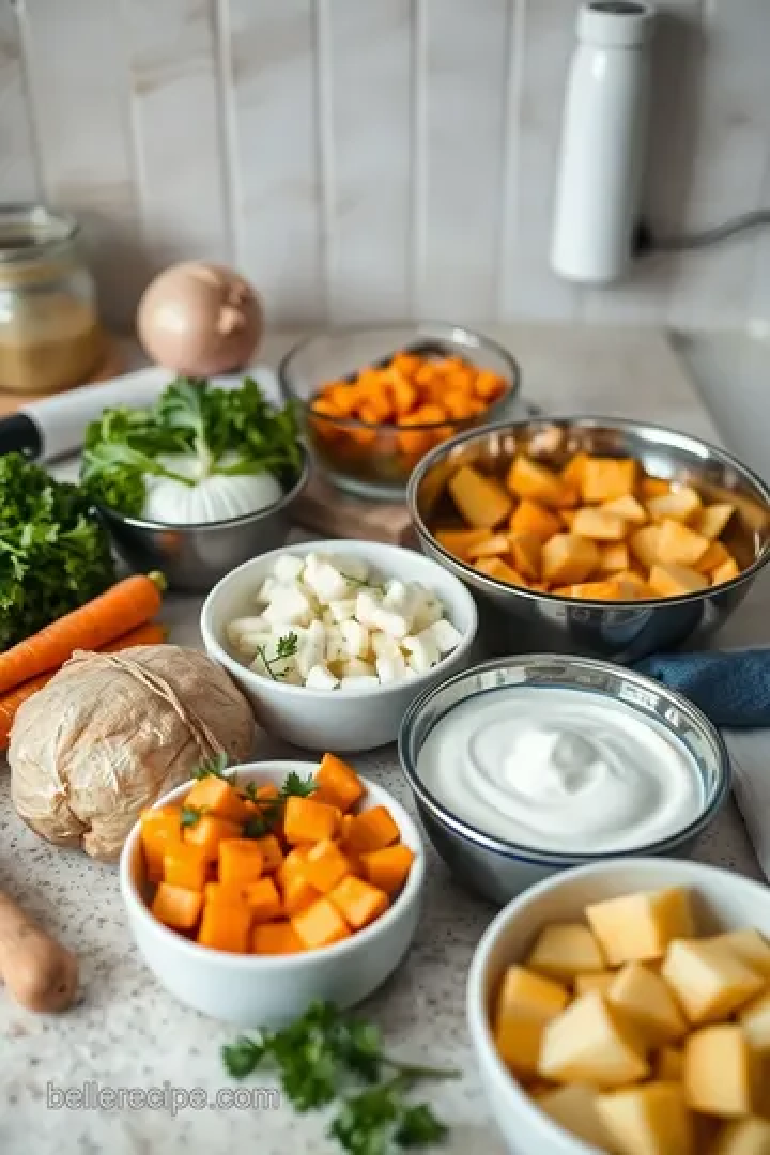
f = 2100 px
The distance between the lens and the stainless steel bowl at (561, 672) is 97 centimetres.
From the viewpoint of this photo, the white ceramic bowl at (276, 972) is 84 centimetres away.
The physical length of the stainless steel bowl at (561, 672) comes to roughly 14 centimetres.
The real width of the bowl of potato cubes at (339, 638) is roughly 13 centimetres.
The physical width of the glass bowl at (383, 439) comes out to 12 centimetres.
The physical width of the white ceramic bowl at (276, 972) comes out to 11 centimetres.
